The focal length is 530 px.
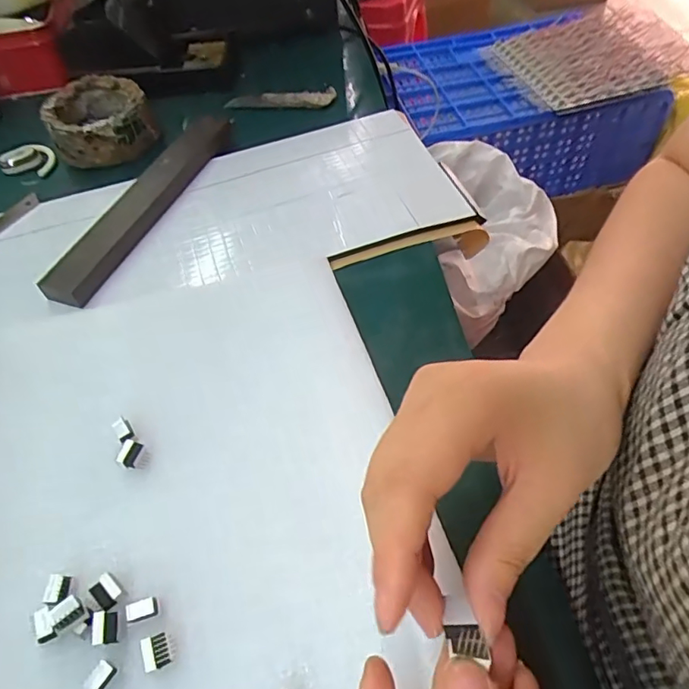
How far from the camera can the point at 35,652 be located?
0.718ft

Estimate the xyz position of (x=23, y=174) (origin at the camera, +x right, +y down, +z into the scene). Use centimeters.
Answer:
(-27.8, -14.6, 45.7)

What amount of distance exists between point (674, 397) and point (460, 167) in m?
0.820

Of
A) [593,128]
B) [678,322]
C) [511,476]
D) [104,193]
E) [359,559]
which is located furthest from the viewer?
[593,128]

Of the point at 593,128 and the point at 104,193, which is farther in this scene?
the point at 593,128

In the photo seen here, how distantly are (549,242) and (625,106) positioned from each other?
0.460 m

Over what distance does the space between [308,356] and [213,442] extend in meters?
0.074

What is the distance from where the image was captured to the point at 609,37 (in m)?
1.107

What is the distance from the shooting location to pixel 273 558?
0.794 ft

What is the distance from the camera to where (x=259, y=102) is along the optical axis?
495mm

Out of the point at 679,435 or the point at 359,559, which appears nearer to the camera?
the point at 679,435

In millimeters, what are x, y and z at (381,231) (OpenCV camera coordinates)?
(26, -80, 373)

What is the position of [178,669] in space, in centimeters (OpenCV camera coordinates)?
(-6.7, 13.2, 21.6)

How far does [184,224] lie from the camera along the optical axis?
0.392 m

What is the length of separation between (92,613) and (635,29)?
137.2 centimetres

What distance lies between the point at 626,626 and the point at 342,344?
204 millimetres

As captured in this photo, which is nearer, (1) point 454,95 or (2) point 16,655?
(2) point 16,655

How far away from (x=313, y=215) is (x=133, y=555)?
252mm

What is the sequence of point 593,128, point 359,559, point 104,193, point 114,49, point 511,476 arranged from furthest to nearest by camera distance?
point 593,128 > point 114,49 > point 104,193 > point 359,559 > point 511,476

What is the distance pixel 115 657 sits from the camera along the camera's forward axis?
218mm

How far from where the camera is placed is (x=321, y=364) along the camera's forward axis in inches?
12.13

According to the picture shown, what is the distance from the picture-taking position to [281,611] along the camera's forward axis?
22.9 centimetres

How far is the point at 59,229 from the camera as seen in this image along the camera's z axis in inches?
15.60
